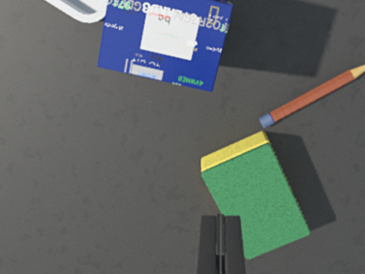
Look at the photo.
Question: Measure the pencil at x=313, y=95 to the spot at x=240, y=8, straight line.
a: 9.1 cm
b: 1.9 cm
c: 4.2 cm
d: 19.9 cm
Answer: a

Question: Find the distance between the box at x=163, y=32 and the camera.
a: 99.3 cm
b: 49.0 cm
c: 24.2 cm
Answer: c

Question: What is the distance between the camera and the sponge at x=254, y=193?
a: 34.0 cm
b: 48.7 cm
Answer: a

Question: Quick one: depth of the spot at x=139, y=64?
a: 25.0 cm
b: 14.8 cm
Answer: a

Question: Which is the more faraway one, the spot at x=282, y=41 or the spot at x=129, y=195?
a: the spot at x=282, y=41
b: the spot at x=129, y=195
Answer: b

